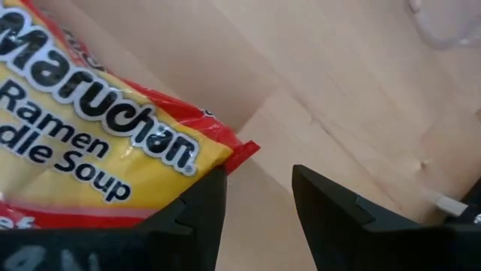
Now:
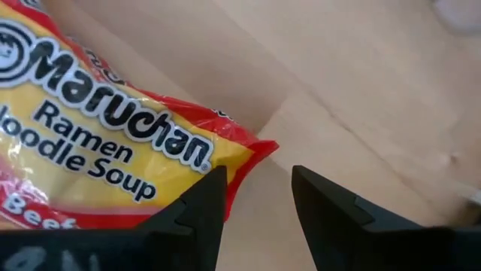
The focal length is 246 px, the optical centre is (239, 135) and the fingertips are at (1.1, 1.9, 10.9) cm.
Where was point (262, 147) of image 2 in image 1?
[245, 150]
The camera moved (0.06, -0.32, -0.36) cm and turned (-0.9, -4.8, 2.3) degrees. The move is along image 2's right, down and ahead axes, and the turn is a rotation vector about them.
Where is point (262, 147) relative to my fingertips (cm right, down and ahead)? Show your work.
Same point in image 1: (245, 150)
Lens distortion: small
Corrected for the turn = (245, 150) rotated by (0.9, 4.8, -2.3) degrees = (266, 146)
Shift in x = 266 - 262 = 4 px, too small to triangulate
Depth ≈ 11.6 cm
Right of the camera = (x - centre x) * depth / focal length = (262 - 239) * 11.6 / 246 = 1.1 cm
Down from the camera = (y - centre y) * depth / focal length = (147 - 135) * 11.6 / 246 = 0.6 cm
From the fingertips = (right, down, depth) - fingertips = (1.1, 0.6, 11.6) - (1.1, 1.9, 10.9) = (0.0, -1.3, 0.7) cm
Between the fingers? maybe
